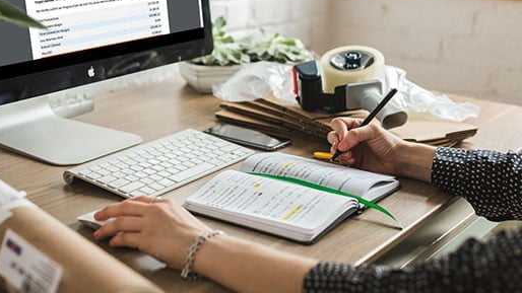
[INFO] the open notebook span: 0.25 metres
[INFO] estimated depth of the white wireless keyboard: 1.47 metres
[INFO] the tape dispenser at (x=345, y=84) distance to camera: 1.65 metres
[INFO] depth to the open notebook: 1.35 metres
